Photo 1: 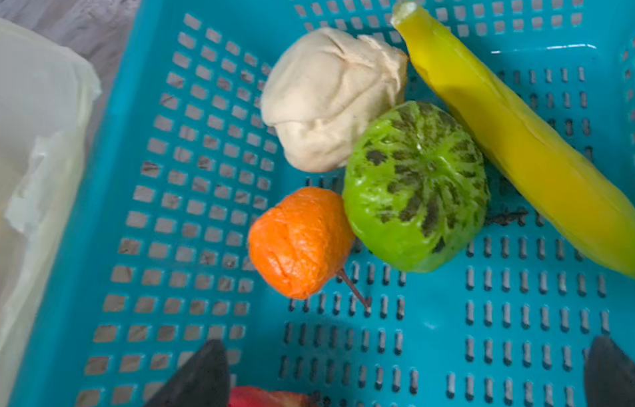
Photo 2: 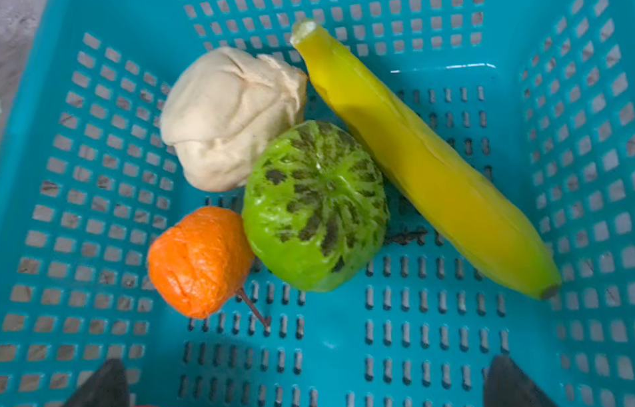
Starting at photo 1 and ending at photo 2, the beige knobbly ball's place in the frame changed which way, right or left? left
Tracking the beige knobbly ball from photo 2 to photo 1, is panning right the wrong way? no
